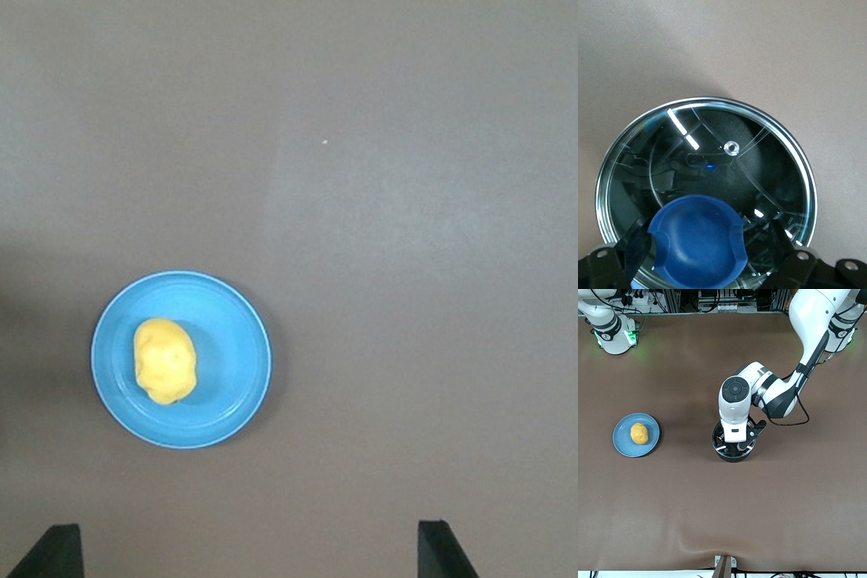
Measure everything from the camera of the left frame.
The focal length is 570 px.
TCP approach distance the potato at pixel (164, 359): 0.425 m
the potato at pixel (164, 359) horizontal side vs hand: left
